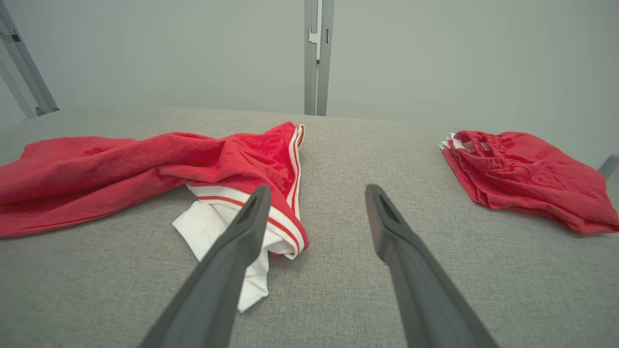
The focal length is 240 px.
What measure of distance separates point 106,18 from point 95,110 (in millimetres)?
426

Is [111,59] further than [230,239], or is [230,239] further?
[111,59]

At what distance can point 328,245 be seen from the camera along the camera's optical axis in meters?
0.225

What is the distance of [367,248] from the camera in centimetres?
22.4

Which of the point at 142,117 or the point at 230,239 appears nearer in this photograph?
the point at 230,239

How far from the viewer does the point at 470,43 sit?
0.638 m

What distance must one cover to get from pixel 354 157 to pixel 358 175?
0.044 meters

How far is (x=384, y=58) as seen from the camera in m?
0.690

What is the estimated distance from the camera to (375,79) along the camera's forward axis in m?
0.725

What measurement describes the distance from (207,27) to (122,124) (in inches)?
17.09

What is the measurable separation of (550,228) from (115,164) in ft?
1.505

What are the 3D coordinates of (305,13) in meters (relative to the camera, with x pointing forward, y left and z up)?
(0.649, 0.007, 0.442)

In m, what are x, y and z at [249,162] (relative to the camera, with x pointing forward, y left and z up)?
(0.239, 0.059, 0.011)

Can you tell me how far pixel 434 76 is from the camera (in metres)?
0.698

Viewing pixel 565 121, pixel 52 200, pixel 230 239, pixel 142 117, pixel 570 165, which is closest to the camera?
pixel 230 239

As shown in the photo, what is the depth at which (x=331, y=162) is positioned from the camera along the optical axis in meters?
0.330

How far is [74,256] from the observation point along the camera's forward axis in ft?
0.690

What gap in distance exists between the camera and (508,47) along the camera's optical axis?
62.4 centimetres

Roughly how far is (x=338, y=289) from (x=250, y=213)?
0.139 m

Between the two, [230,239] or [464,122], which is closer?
[230,239]

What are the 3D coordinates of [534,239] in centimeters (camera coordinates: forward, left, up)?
(23.7, -23.4, -6.9)

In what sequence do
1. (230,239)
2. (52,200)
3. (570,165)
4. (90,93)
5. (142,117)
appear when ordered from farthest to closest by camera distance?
1. (90,93)
2. (142,117)
3. (570,165)
4. (52,200)
5. (230,239)

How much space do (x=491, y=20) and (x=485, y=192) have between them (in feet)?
1.985
